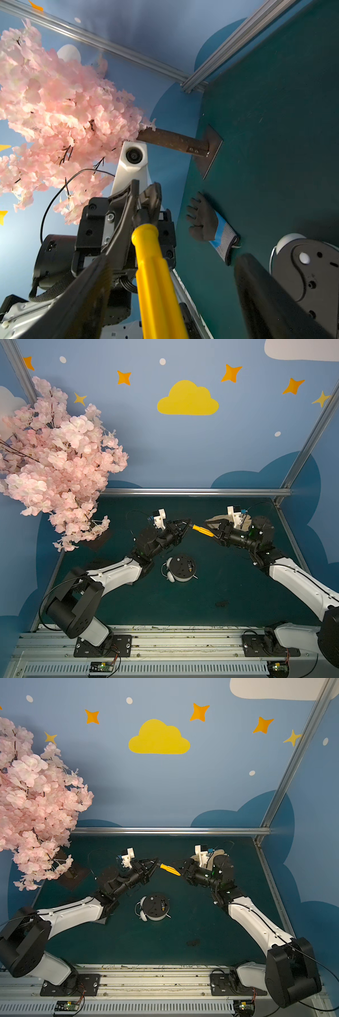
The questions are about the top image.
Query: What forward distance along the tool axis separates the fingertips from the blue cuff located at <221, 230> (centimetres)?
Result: 29.0 cm.
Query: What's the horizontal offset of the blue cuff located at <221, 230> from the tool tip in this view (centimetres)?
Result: Right 12.9 cm.
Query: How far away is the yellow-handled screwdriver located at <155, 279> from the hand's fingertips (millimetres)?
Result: 8 mm.
